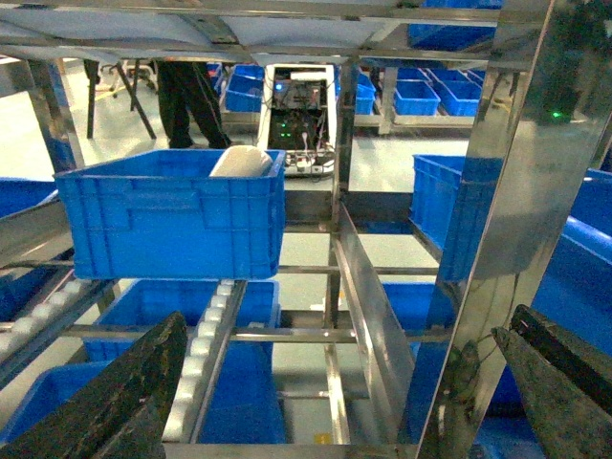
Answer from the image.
Between the point at (438, 191) and the roller rail @ (206, 355), how far is it? [millimeters] 569
Between the point at (549, 79) and the point at (126, 296), how far is it? [millimeters] 1076
Between the point at (447, 342) and the point at (7, 333), how far is it? [millimeters] 509
Between the point at (433, 163) and the point at (450, 49), how far is it? [millimeters] 230
Give me the depth of the point at (438, 191). [millimeters] 802
Camera distance of the point at (450, 49)? [millimeters] 777
Estimate the distance from the camera to the roller rail @ (206, 355). [millimeters] 450
